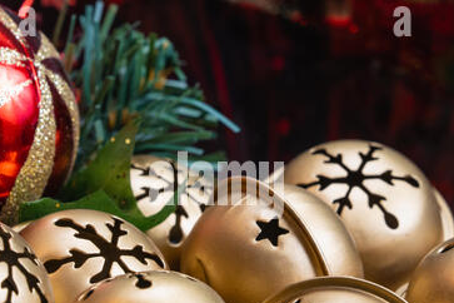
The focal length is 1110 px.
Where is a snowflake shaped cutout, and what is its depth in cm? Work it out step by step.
Location: (359, 182)
Opposite edges: (313, 154), (418, 187)
Span in the image = √((418 − 313)² + (187 − 154)²) = 110 px
Real span ≈ 2.7 cm
Distance from the camera = focal length × real span / span in the image = 1110 × 2.7 / 110 = 27.2 cm
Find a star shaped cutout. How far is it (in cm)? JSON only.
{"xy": [270, 231], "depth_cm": 24.2}
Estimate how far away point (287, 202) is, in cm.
24.6
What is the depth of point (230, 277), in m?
0.241
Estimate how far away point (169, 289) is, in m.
0.219
